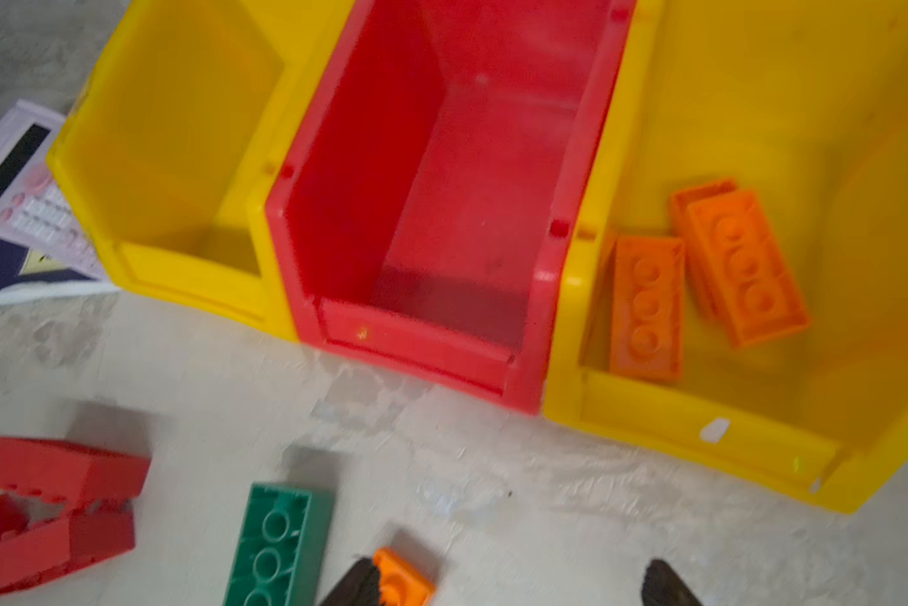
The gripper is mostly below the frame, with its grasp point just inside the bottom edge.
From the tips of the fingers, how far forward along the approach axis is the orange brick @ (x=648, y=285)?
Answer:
0.128 metres
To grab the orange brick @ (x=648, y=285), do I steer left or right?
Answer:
right
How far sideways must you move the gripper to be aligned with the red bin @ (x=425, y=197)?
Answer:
0.045 metres to the left
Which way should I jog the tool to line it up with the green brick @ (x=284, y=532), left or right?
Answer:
left
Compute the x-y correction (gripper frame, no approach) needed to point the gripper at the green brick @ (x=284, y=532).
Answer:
0.101 metres to the left, 0.071 metres down
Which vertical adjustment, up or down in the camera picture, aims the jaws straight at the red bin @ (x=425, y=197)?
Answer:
up
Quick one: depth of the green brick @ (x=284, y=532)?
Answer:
0.197 metres
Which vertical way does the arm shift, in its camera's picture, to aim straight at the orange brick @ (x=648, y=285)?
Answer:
up
